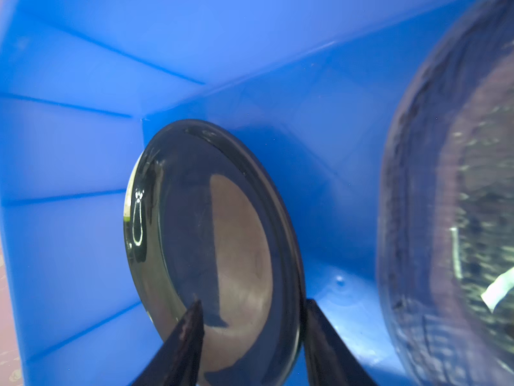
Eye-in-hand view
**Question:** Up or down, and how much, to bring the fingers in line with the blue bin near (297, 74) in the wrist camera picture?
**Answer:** up by 8.6 cm

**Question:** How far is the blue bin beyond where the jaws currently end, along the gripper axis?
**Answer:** 6.2 cm

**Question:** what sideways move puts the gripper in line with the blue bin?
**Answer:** right by 2.6 cm

